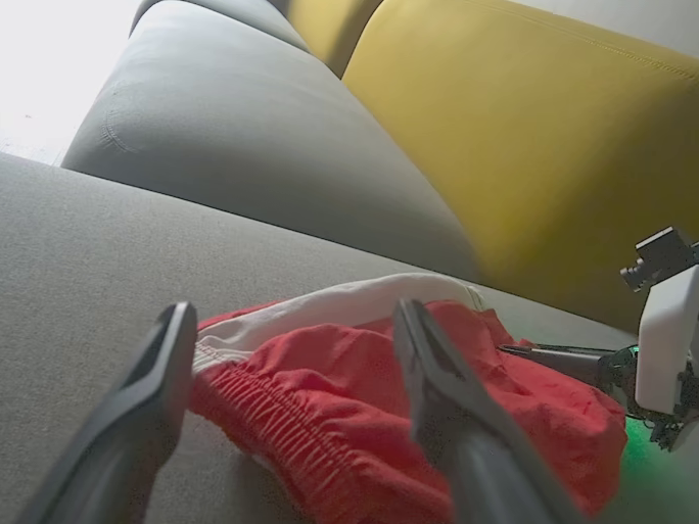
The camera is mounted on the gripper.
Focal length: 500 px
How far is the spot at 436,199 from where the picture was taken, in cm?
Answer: ~79.5 centimeters
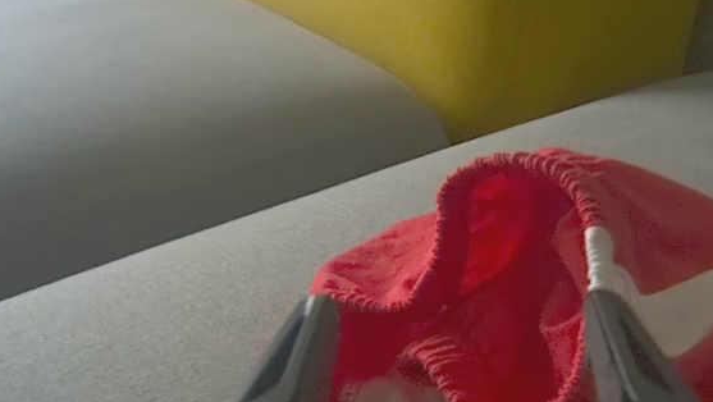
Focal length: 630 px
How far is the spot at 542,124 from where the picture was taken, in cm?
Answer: ~45.5 centimeters
